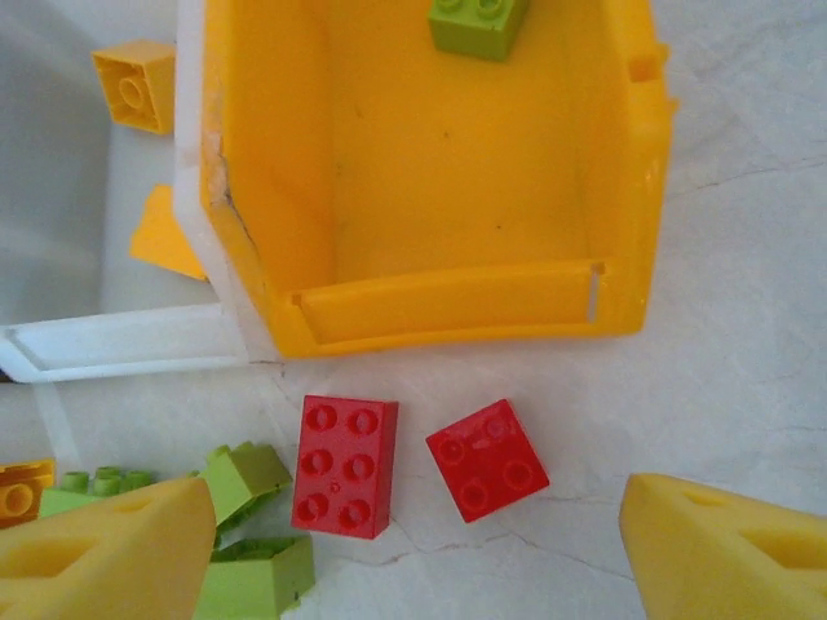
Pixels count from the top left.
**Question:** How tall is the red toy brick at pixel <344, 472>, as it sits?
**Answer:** It's 2.3 cm tall.

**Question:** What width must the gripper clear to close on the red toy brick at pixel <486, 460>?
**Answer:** Probably around 3.1 cm.

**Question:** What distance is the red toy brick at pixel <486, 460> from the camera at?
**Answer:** It's 16.9 cm away.

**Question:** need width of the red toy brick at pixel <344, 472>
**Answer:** It measures about 3.4 cm.

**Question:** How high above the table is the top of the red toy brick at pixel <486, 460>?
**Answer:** It reaches 2.4 cm.

